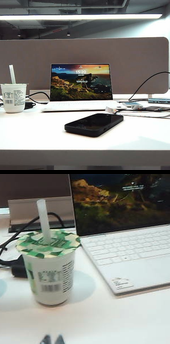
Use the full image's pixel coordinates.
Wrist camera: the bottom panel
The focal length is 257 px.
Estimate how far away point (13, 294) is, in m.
0.41
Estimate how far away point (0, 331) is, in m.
0.34
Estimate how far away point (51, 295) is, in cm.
37.2
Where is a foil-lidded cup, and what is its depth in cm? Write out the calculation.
Pixel: (48, 269)
Edges: (16, 247), (74, 257)
Size in pixels = √((74 - 16)² + (257 - 247)²) = 59 px
Actual size ≈ 8.0 cm
Depth = focal length × actual size / size in pixels = 257 × 8.0 / 59 = 34.8 cm
